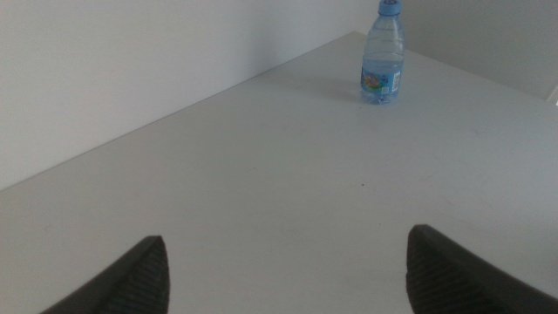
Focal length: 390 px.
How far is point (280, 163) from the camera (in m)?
0.561
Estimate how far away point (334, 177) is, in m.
0.534
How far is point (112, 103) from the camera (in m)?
0.586
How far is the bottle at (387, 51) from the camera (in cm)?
59.5
